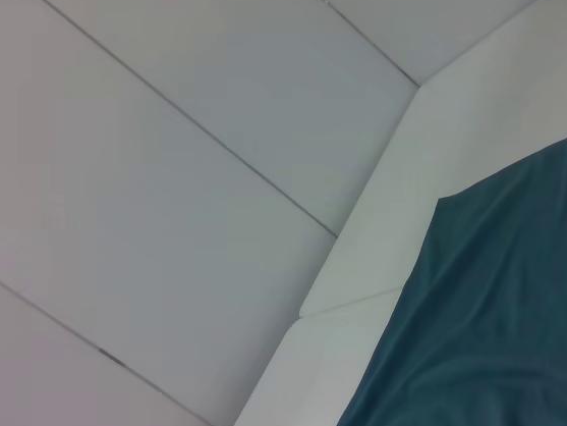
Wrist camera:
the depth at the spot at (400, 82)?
~1368 millimeters
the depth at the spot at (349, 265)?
~1016 millimeters
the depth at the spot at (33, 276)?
~984 millimeters
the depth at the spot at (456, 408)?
~519 millimeters
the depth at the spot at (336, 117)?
~1288 millimeters
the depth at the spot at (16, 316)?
~959 millimeters
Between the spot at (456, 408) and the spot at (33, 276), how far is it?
~714 millimeters
